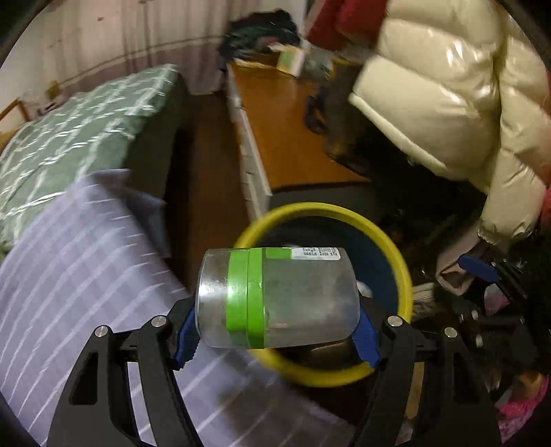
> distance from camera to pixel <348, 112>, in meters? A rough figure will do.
0.45 meters from the camera.
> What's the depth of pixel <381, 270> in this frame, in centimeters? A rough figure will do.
29 centimeters.
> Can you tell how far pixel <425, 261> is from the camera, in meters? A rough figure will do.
The depth is 0.42 meters.
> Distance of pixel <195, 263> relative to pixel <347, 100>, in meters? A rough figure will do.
Straight line: 0.93 meters.
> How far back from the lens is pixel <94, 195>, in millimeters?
About 181 millimeters.
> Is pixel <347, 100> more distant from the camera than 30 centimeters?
yep
